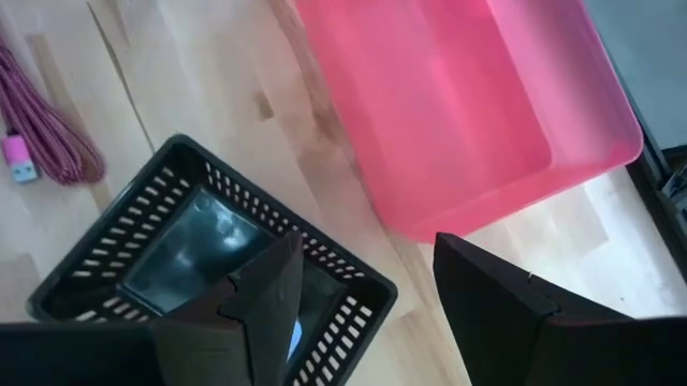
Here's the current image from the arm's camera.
Can you tell me how I should move the hand, sideways, vertically and forward or back, to get to the pink bin near (480, 102)?

Right 10.6 cm, up 2.3 cm, forward 20.7 cm

Please estimate the fingertips' distance from the black basket near (91, 291).

17.7 cm

